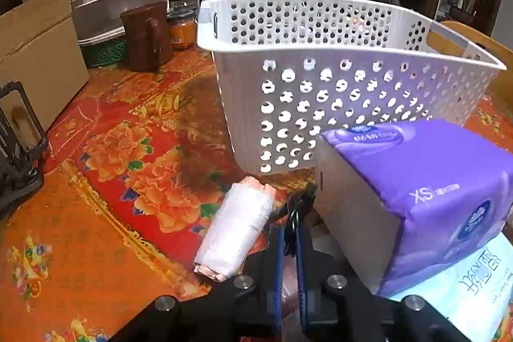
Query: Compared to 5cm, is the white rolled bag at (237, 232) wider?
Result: No
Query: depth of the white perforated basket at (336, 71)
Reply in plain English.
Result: Along the camera's viewing axis, the white perforated basket at (336, 71) is 15.4cm out.
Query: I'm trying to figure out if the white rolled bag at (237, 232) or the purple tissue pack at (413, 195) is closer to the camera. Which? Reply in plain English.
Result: Comparing the white rolled bag at (237, 232) with the purple tissue pack at (413, 195), the nearer to the camera is the purple tissue pack.
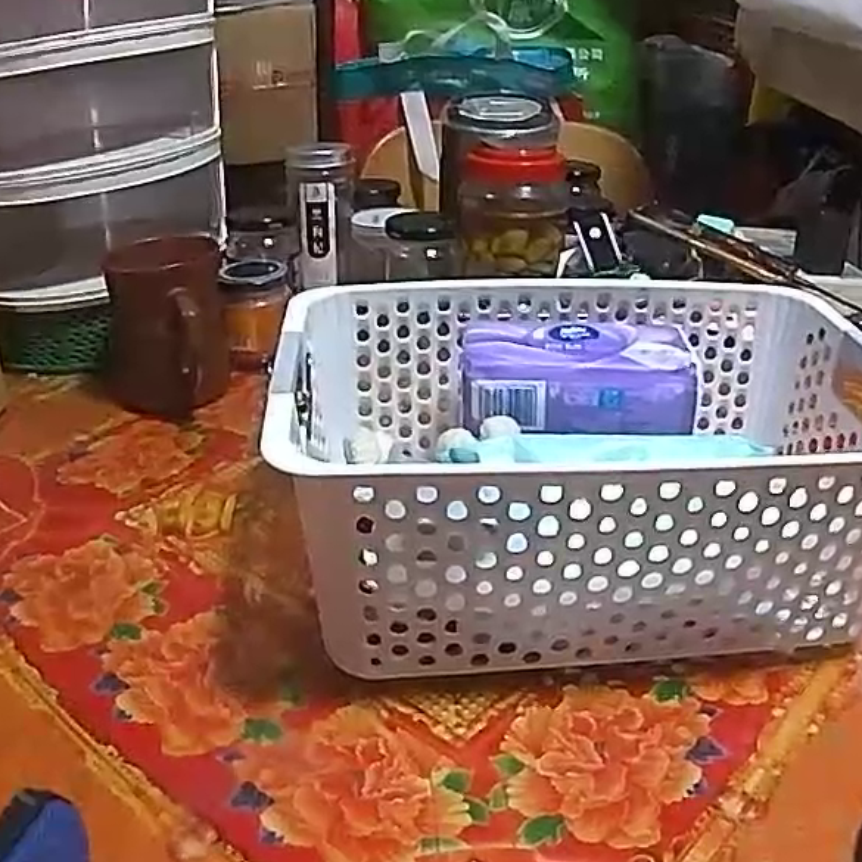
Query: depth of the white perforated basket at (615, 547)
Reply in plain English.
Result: Along the camera's viewing axis, the white perforated basket at (615, 547) is 38.4cm out.
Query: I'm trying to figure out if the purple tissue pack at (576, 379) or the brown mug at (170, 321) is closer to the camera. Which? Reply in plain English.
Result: Comparing the purple tissue pack at (576, 379) with the brown mug at (170, 321), the nearer to the camera is the purple tissue pack.
